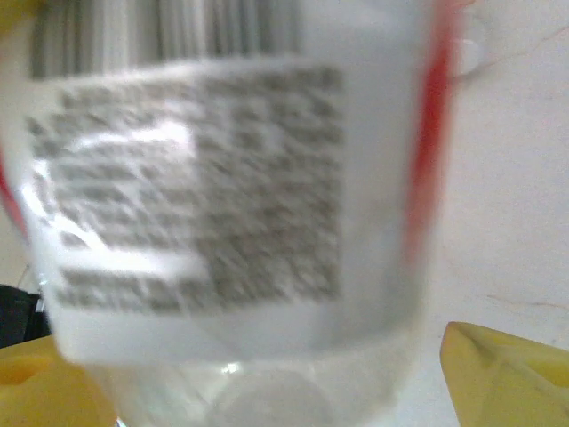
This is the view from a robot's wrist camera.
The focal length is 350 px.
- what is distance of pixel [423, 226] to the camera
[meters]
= 0.239
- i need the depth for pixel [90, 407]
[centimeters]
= 7.6
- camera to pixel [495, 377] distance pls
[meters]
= 0.072
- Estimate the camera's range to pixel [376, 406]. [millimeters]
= 220
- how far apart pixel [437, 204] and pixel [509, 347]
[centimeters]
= 17.6
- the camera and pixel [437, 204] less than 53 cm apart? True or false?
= True.
